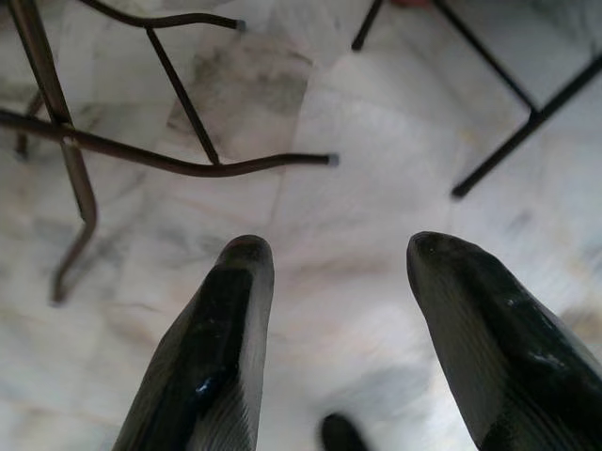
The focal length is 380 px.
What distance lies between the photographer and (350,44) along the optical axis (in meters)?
0.852

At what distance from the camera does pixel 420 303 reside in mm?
97

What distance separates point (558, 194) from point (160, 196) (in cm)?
76.7

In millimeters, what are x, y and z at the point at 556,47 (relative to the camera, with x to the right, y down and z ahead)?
(553, -377, 804)

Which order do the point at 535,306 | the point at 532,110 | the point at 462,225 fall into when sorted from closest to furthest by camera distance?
the point at 535,306 < the point at 532,110 < the point at 462,225

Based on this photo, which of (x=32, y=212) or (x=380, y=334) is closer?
(x=380, y=334)

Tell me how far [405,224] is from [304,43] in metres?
0.494

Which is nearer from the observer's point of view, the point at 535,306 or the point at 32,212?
the point at 535,306

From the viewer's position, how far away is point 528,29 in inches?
32.55

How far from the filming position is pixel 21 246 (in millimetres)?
844

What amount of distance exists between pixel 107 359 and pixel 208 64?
26.97 inches

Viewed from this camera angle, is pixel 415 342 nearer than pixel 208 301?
No

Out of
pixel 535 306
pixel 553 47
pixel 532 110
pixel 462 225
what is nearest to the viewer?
pixel 535 306

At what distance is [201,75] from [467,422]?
940 millimetres

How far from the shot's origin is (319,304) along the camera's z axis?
65.3 cm

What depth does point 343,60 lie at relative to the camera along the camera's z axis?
84.0cm

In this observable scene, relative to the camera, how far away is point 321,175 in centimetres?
74.5

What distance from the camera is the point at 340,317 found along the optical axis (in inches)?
25.20

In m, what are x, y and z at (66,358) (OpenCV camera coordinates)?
(-0.475, 0.278, 0.764)

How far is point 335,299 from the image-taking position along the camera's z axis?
651 mm

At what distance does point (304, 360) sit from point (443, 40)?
73.6cm

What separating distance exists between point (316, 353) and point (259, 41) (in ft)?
2.338

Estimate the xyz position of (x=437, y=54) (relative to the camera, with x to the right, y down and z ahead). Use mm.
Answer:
(304, -370, 823)
